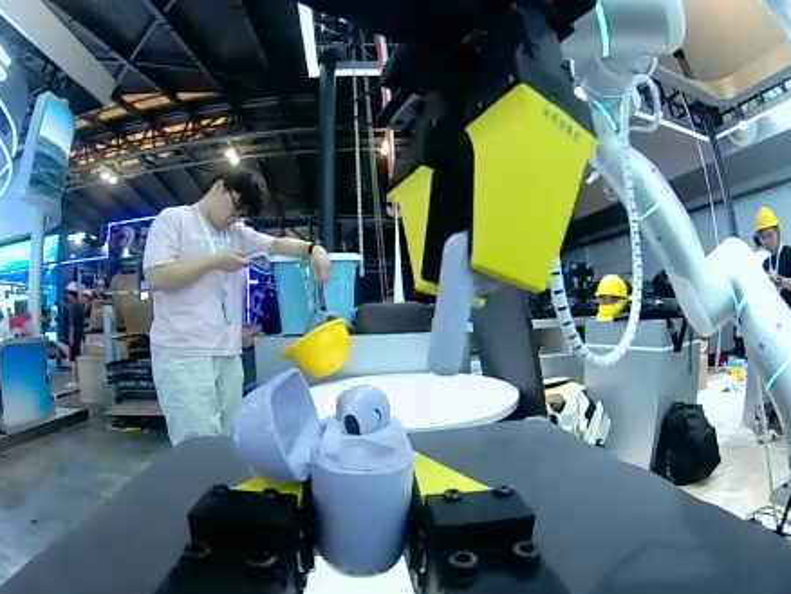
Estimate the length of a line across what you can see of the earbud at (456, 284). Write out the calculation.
Actual span ~ 3.1 cm
Endpoints: (445, 373), (463, 232)
Span in pixels = sqrt((463 - 445)**2 + (373 - 232)**2) = 142 px
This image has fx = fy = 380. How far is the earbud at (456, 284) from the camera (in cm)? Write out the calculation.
Distance = focal length * actual span / span in pixels = 380 * 3.1 / 142 = 8.3 cm
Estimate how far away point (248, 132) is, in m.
5.282
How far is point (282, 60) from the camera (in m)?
4.062
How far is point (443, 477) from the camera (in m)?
0.091
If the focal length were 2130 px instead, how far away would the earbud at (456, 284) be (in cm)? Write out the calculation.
Distance = focal length * actual span / span in pixels = 2130 * 3.1 / 142 = 46.5 cm
